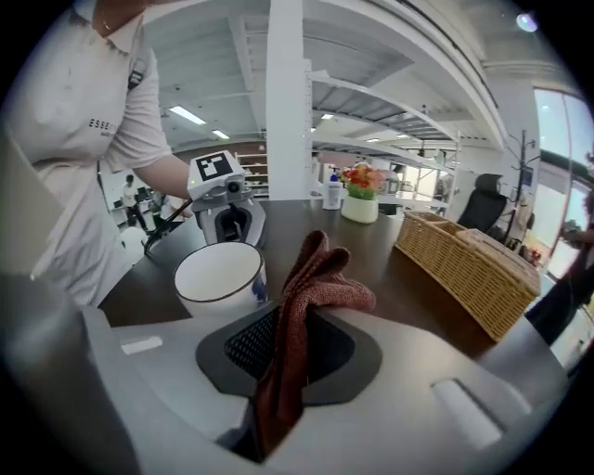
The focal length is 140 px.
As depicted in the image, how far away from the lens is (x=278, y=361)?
86mm

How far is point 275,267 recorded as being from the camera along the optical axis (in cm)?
24.8

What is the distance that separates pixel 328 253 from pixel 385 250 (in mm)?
273

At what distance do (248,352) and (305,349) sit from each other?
0.04 m

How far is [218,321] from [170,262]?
0.931ft

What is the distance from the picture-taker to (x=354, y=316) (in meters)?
0.07

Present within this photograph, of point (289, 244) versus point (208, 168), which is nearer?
point (208, 168)

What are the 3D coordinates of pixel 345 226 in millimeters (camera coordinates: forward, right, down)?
(414, 152, -22)

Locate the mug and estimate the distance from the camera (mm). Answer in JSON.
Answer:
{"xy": [221, 276], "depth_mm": 105}

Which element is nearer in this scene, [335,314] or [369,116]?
[335,314]

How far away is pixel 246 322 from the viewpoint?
0.218ft

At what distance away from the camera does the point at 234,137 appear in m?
4.03

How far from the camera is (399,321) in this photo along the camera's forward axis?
0.466 ft

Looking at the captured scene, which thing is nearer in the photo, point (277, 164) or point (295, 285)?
point (295, 285)

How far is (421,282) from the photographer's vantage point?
0.20 metres

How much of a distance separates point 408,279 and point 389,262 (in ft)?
0.18

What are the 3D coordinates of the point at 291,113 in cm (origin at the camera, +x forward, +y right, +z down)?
(62.5, -2.3, -66.0)

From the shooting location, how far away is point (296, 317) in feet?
0.28
